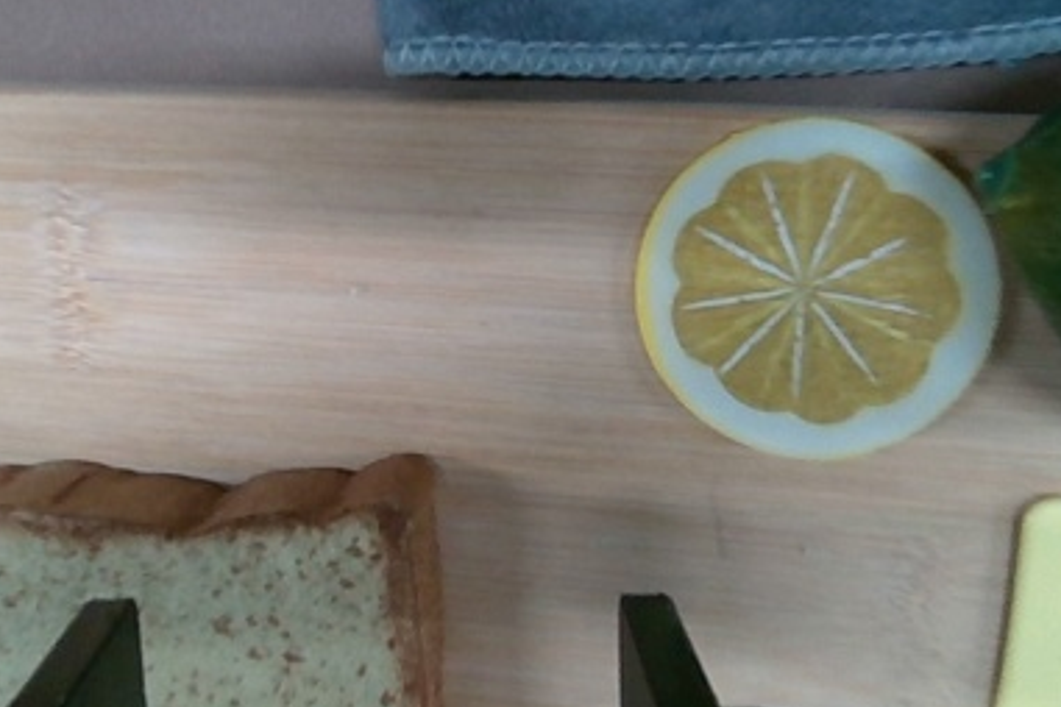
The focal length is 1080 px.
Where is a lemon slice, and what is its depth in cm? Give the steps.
Location: (820, 279)
Edges: (693, 164), (939, 410)
Span in pixels = sqrt((939 - 693)**2 + (410 - 164)**2) = 348 px
Physical span ~ 5.9 cm
Distance from the camera = focal length * physical span / span in pixels = 1080 * 5.9 / 348 = 18.3 cm
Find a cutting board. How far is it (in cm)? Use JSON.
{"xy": [218, 285], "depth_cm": 20.2}
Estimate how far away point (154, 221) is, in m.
0.201
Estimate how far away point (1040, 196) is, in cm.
13.7
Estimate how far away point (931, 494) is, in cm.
18.7
